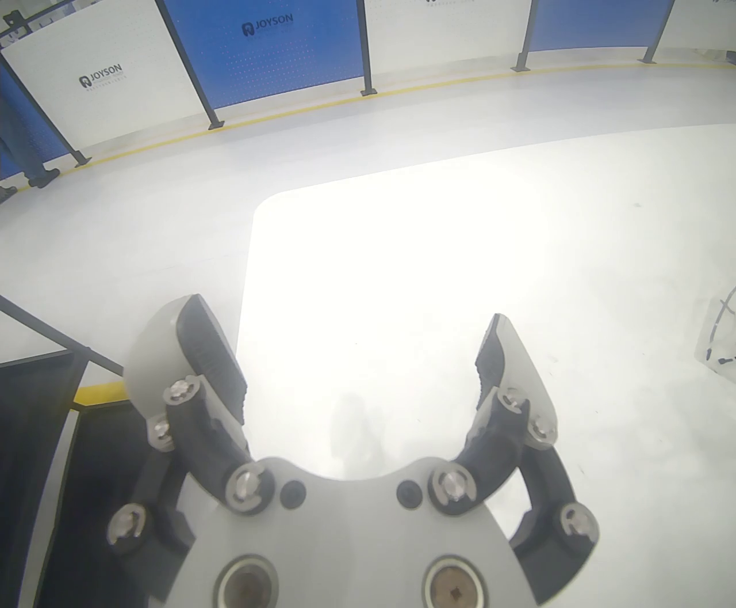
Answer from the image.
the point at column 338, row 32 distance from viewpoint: 2.1 m.
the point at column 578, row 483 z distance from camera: 0.2 m.
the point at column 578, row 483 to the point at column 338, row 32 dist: 3.1 m.
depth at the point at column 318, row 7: 2.0 m.
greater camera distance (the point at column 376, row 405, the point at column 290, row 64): The point at column 290, row 64.
